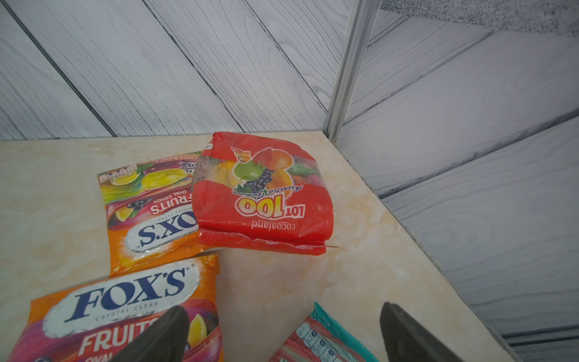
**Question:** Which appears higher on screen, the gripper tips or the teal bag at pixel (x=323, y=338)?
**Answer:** In the picture, the gripper tips appear higher than the teal bag at pixel (x=323, y=338).

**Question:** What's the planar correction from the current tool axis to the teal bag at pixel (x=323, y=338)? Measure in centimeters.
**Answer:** The sideways and vertical offset from the gripper's axis to the teal bag at pixel (x=323, y=338) is 2.9 centimeters to the right and 7.9 centimeters down.

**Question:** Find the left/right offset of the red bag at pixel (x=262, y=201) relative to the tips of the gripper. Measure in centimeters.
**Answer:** The lateral offset of the red bag at pixel (x=262, y=201) from the gripper fingertips is 2.3 centimeters to the left.

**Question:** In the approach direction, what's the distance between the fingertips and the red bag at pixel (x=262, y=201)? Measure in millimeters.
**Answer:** To be level with the red bag at pixel (x=262, y=201), the gripper must still advance 105 millimeters.

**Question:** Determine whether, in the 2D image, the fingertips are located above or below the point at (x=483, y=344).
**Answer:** In the 2D image, the fingertips are above the point at (x=483, y=344).

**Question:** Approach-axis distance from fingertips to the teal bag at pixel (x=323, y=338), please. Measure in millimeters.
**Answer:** Along the gripper's pointing direction, the teal bag at pixel (x=323, y=338) lies ahead of the fingertips by 33 millimeters.

